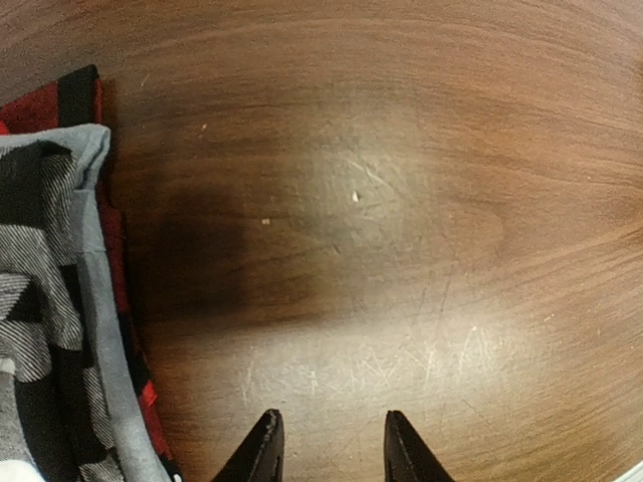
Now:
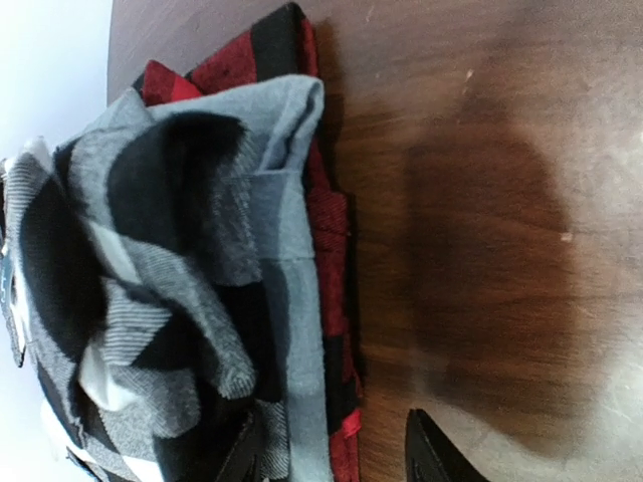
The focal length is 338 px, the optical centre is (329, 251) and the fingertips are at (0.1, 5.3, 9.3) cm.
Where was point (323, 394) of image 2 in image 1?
[124, 357]
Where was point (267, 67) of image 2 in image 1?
[68, 114]
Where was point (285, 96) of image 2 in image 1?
[87, 139]
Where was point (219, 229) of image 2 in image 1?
[54, 222]
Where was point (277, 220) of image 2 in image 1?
[81, 224]
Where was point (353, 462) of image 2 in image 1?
[160, 431]
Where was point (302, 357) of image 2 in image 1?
[106, 327]
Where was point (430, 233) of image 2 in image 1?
[179, 232]
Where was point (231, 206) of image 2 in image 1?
[60, 208]
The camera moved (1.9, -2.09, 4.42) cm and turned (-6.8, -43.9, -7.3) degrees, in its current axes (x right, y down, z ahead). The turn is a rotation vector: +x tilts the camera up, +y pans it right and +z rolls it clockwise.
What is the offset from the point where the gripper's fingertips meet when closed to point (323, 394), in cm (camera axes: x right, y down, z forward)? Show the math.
In image 1: (124, 357)
Lens distortion: significant, but it mostly cancels in the depth
Corrected for the turn = (124, 357) rotated by (6.8, 43.9, 7.3) degrees = (398, 295)
Disparity in y = 295 - 394 = -99 px
Pixels from centre = 295 - 251 = 44 px
Depth = (focal length · move down - pixels from centre · move ahead) / disparity = (338 · (-2.09) - 44 · 4.42) / (-99) = (-706.42 - 194.48) / (-99) = -900.9 / (-99) = 9.1 cm
Right of the camera ≈ -0.2 cm
Down from the camera ≈ 4.1 cm
Offset = (right, down, depth) - fingertips = (-0.2, 4.1, 9.1) - (0.1, 5.3, 9.3) = (-0.3, -1.2, -0.2) cm
Between the fingers? maybe
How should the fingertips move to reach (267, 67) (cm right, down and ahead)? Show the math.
In image 1: (68, 114)
Lens distortion: too large to triangulate
Estimated depth ≈ 9.6 cm
Right of the camera ≈ -2.0 cm
Down from the camera ≈ -5.9 cm
Offset = (right, down, depth) - fingertips = (-2.0, -5.9, 9.6) - (0.1, 5.3, 9.3) = (-2.1, -11.2, 0.3) cm
Between the fingers? no
